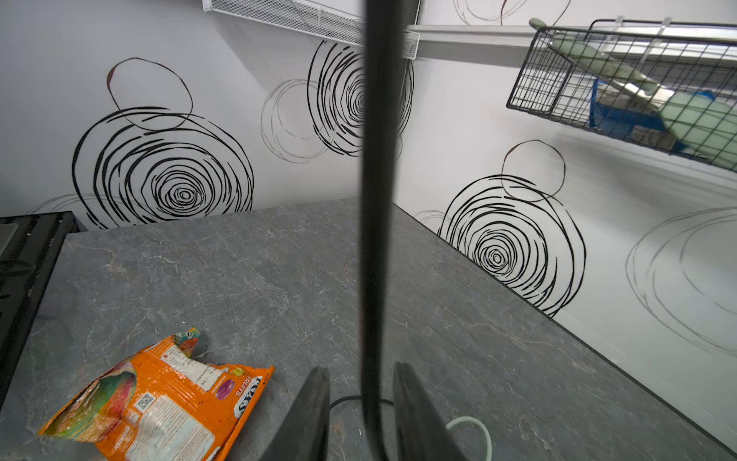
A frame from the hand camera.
Estimate depth: point (660, 372).

Approximately 16.0 in.

what is distance of point (487, 119) to the camera

Approximately 22.9 in.

ok so point (479, 346) and point (534, 185), which one is further away from the camera in this shot

Point (534, 185).

From where the camera sits, does point (216, 193) lie nearer than point (581, 23)? (Y/N)

N.

I'd like the distance from the camera to point (566, 340).

Approximately 17.6 in.

Q: distance between point (216, 193) and point (479, 346)?

Approximately 24.8 in.

